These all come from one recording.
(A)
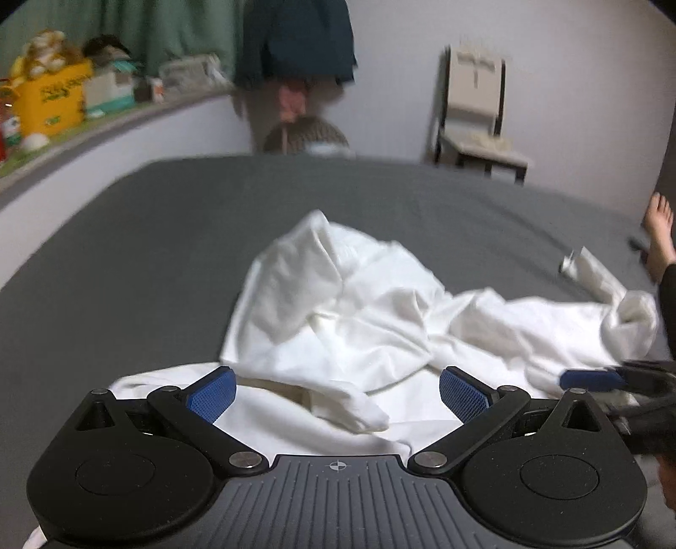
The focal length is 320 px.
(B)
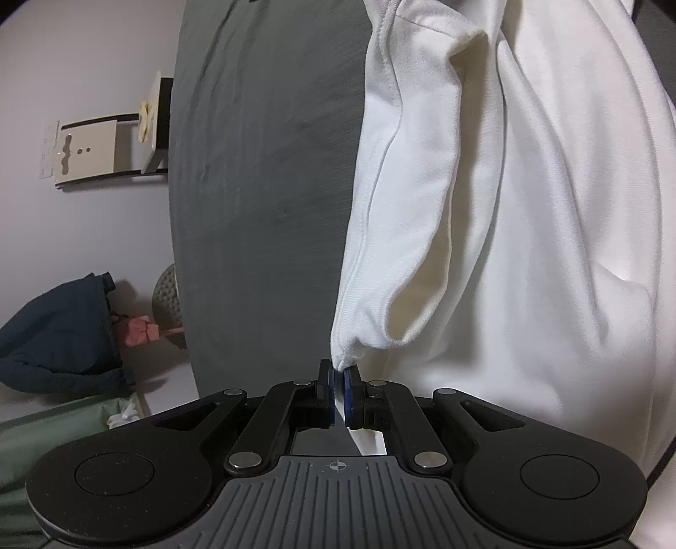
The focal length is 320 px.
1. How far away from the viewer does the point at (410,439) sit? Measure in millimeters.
It's 71 mm away.
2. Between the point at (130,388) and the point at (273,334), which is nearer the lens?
the point at (273,334)
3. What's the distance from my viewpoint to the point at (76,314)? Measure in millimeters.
993 mm.
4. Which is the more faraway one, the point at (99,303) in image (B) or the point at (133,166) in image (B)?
The point at (133,166) in image (B), by depth.
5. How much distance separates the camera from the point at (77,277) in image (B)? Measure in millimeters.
I'd say 1229 mm.
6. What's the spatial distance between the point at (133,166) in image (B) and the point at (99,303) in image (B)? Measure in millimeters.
Straight line: 788 mm.
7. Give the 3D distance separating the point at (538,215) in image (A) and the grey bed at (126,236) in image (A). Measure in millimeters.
About 695 mm, straight-line.
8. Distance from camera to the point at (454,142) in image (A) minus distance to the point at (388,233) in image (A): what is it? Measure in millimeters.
The gap is 831 mm.
